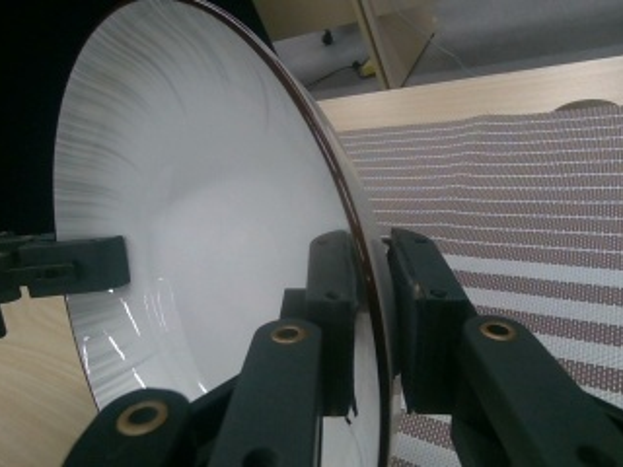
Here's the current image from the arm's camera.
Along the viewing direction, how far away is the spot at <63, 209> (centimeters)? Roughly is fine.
~20 centimeters
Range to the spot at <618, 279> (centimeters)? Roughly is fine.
~21 centimeters
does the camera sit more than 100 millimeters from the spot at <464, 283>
yes
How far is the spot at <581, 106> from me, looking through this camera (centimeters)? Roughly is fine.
~32 centimeters
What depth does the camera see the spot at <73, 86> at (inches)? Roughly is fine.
~7 inches
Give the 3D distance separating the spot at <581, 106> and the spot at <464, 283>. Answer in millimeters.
~184 millimeters
